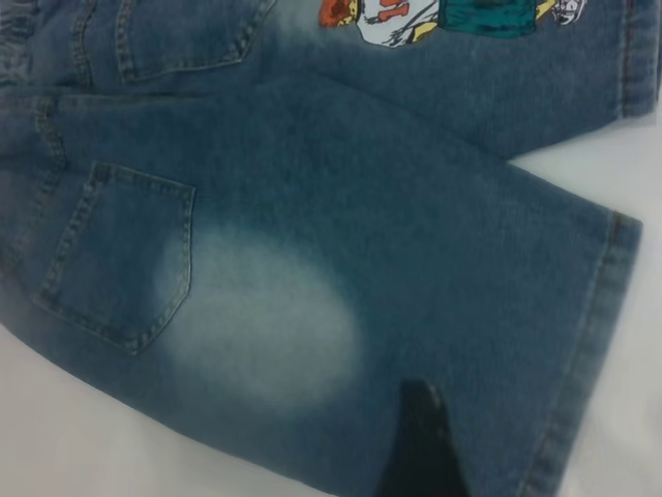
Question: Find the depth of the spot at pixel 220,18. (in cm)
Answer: about 45.2 centimetres

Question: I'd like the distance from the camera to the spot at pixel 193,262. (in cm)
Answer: about 41.2 centimetres

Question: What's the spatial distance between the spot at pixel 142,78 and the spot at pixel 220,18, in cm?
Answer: about 7.3 centimetres

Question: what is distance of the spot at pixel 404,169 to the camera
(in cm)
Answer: about 37.2 centimetres

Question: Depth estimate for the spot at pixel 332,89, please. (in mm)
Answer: about 397 millimetres

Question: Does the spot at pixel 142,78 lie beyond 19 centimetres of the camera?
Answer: yes

